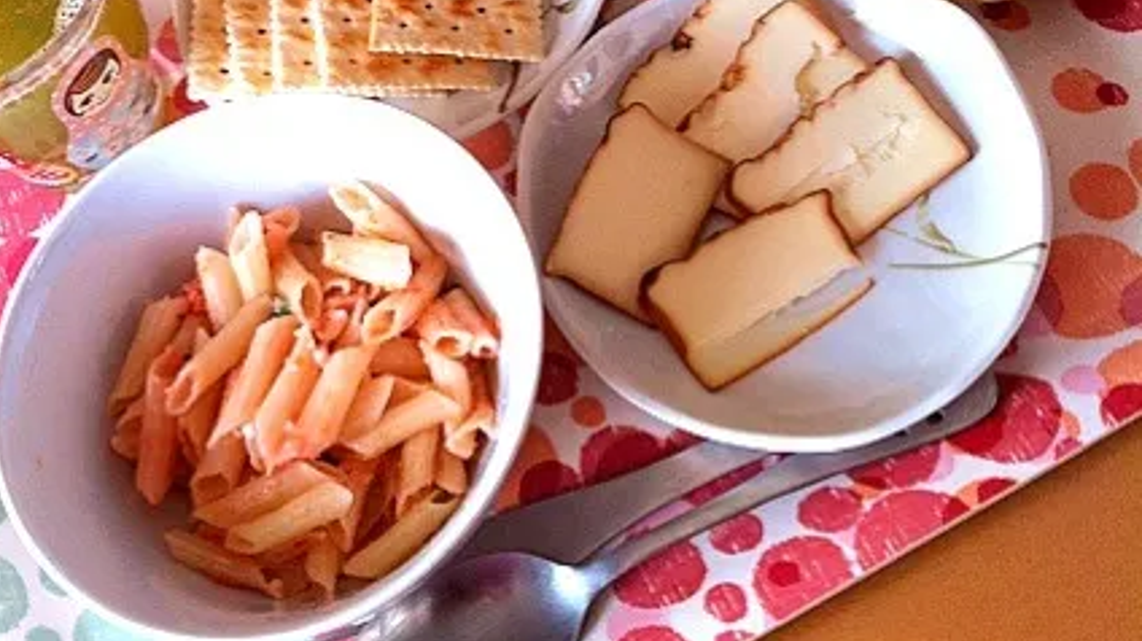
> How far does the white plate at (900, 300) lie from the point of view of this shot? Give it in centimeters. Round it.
69
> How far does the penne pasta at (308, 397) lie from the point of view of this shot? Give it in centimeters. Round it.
67
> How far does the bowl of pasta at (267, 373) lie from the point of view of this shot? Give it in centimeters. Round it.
68
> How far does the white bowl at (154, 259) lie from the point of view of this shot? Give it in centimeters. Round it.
70
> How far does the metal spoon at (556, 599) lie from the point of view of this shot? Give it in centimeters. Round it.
66
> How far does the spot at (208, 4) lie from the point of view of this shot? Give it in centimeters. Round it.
77
